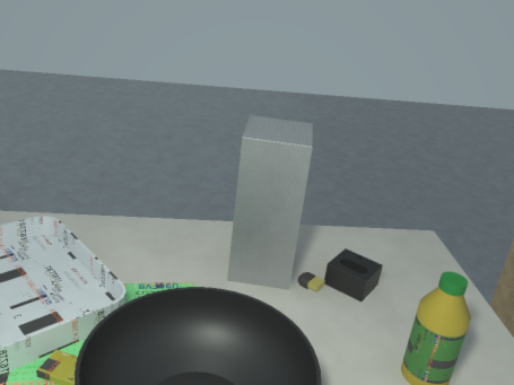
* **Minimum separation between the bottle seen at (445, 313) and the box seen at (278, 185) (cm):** 19.2
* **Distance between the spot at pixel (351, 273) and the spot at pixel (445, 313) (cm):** 20.1
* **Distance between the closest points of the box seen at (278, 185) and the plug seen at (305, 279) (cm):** 1.2
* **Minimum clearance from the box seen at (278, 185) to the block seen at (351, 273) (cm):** 5.2
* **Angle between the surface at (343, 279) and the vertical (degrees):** 1
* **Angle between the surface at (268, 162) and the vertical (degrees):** 0
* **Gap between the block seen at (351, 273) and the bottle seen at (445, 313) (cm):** 11.8
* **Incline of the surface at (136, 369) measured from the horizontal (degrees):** 34
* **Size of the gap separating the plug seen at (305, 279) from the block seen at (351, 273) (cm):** 1.0
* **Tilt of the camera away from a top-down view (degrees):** 63
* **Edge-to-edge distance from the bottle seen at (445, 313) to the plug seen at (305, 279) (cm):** 16.0
